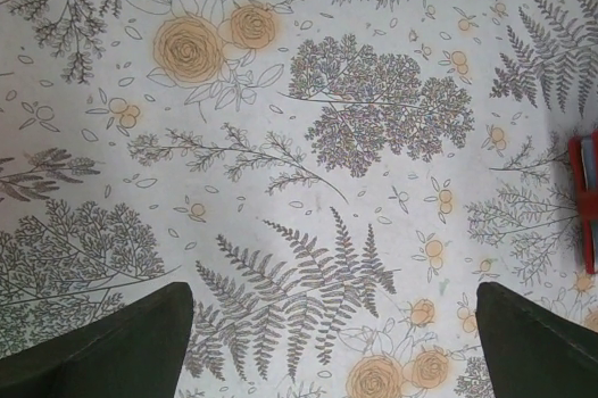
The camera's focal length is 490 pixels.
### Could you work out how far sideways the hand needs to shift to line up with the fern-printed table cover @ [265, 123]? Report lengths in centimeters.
left 4.5

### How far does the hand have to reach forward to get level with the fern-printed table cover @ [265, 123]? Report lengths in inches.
6.1

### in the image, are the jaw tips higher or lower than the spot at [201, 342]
higher

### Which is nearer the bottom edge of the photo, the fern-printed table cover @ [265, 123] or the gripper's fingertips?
the gripper's fingertips

